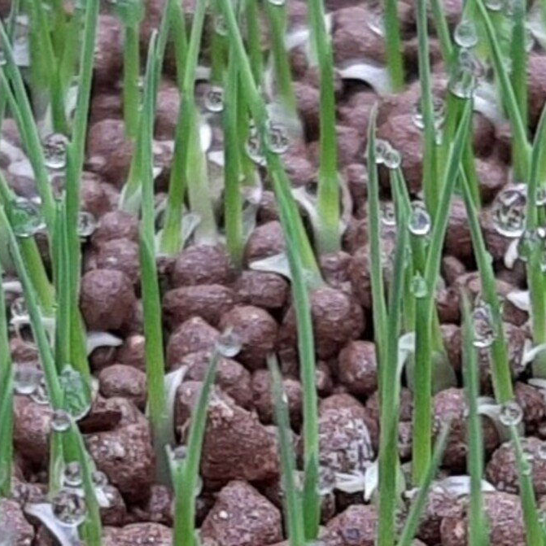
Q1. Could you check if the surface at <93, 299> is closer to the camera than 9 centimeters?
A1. No

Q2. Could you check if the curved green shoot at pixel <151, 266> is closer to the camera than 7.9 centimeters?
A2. No

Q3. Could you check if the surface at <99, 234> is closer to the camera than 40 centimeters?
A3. Yes

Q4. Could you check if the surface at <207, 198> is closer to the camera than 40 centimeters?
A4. Yes

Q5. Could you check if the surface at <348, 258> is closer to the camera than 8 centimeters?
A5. No

